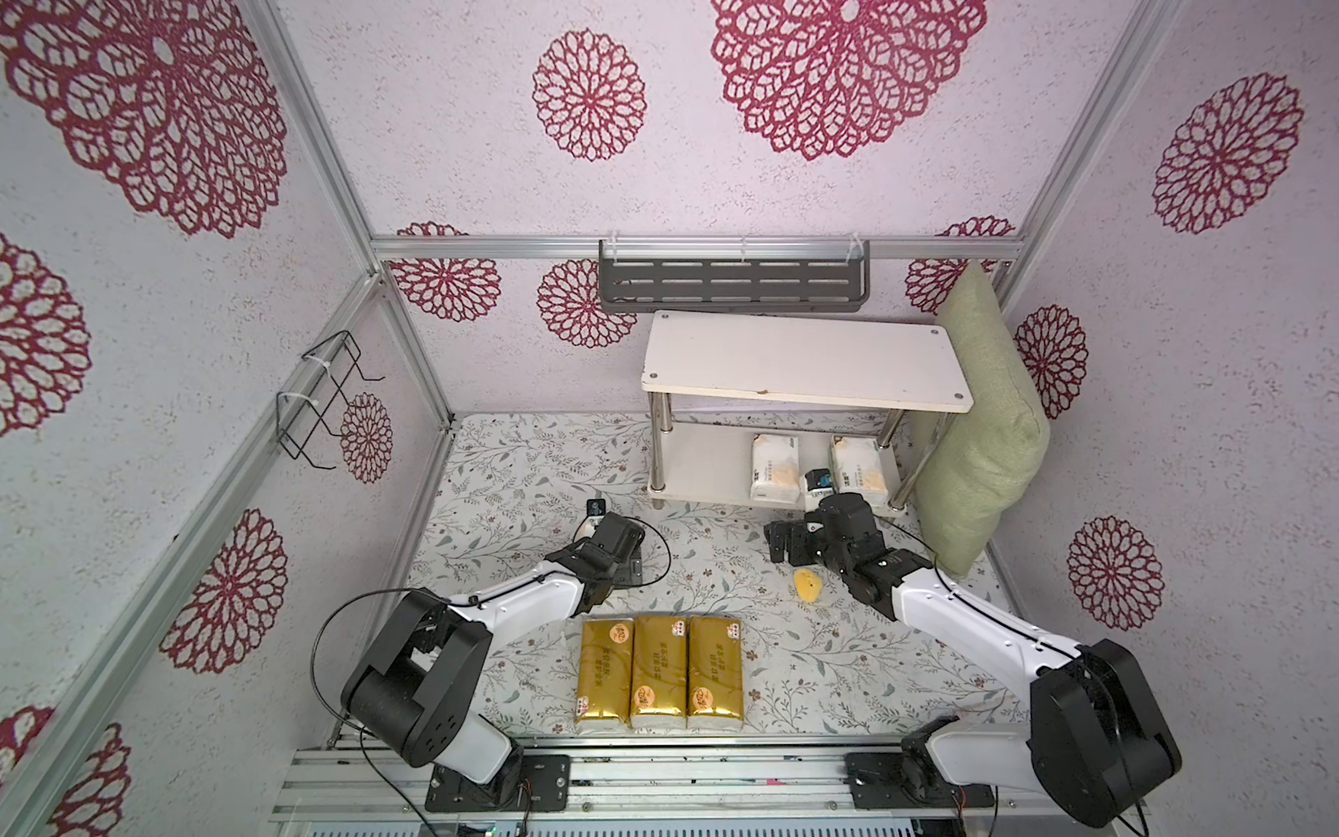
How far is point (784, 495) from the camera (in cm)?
97.3
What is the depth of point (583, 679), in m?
0.796
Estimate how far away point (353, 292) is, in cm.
92.2
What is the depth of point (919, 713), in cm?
82.1
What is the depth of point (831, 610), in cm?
92.8
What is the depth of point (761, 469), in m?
0.984
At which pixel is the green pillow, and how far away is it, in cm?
(978, 460), 77.5 cm
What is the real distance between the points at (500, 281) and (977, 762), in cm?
106.4
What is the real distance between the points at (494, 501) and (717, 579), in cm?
49.1
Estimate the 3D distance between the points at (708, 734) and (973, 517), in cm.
54.5
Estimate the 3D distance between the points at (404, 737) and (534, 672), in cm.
44.6
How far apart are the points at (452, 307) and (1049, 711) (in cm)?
111.4
